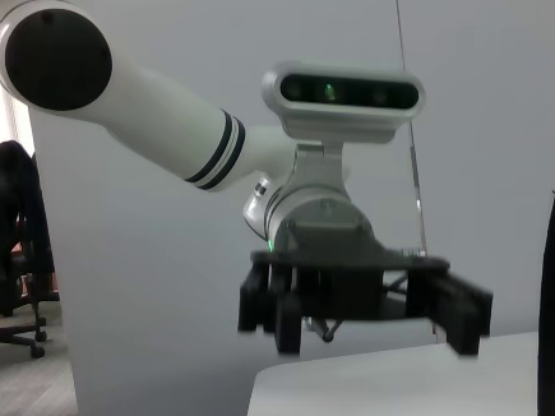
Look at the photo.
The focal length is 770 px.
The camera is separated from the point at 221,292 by 85.9 centimeters.
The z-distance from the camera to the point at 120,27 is 83.1 centimeters.
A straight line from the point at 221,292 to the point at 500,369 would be 30.7 centimeters long.
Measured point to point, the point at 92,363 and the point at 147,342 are 6.5 centimeters apart.
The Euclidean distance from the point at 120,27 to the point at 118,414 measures 42.5 centimeters.
